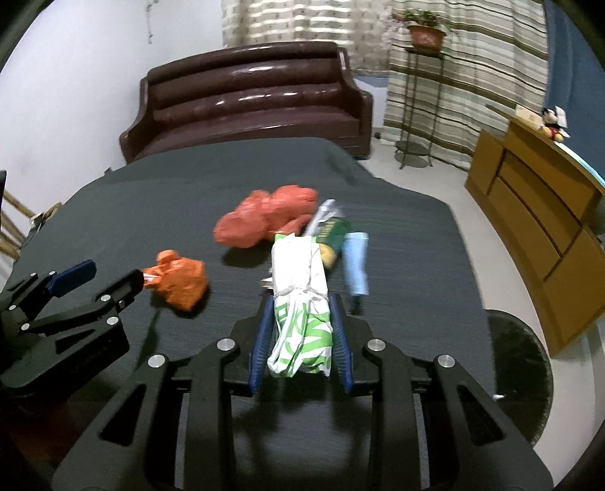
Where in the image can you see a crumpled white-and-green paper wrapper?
(303, 321)
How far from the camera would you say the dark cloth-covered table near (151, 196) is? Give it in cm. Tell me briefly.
31.0cm from the camera.
